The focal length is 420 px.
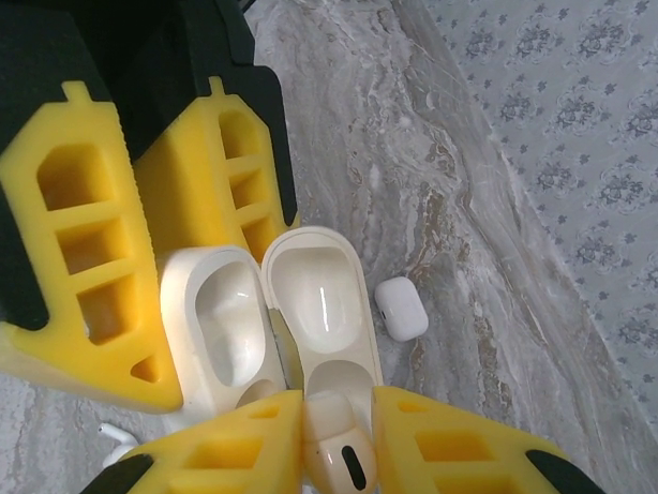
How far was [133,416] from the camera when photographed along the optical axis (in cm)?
28.1

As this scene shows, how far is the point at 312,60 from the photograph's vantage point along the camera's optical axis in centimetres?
49.5

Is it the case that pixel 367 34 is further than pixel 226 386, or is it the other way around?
pixel 367 34

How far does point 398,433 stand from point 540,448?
2.2 cm

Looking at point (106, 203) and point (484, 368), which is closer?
point (106, 203)

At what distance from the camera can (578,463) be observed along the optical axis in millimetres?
442

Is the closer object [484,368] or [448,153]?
[484,368]

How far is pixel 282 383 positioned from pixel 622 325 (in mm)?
600

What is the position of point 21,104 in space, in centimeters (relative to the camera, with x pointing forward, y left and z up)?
(6.4, 4.7, 2.2)

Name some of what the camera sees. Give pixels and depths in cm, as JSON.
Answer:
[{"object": "closed case", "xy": [400, 309], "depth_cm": 39.0}, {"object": "white earbud", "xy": [338, 459], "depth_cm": 8.3}]

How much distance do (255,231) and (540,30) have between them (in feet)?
2.009

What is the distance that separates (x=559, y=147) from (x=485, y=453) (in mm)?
600

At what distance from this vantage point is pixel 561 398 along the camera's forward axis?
1.535 feet

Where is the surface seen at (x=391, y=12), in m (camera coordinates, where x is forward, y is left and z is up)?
(0.613, -0.093, 0.346)

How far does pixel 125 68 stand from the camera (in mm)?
94

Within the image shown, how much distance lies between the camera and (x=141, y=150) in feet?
0.330

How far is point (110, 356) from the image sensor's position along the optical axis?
0.241 ft

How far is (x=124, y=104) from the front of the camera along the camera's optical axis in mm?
98
